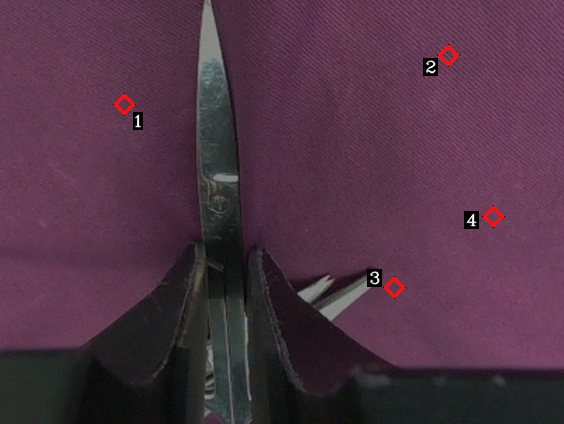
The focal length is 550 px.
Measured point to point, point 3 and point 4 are 32 millimeters apart.
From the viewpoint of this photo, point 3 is 158 millimeters away.
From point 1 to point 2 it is 75 millimeters.
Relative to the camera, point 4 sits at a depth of 148 millimeters.
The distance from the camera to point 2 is 126 millimeters.
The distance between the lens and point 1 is 125 millimeters.
